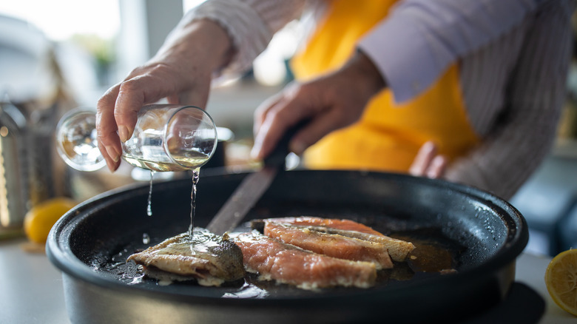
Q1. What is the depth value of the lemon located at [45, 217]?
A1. 78.0cm

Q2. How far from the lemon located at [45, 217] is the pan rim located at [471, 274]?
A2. 49.3cm

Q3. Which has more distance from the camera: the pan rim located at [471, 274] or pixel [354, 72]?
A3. Pixel [354, 72]

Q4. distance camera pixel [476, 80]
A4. 90.8cm

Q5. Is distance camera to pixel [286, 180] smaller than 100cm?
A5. Yes

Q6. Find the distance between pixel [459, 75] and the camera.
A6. 91.1cm

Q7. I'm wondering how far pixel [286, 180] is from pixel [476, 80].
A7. 29.4cm

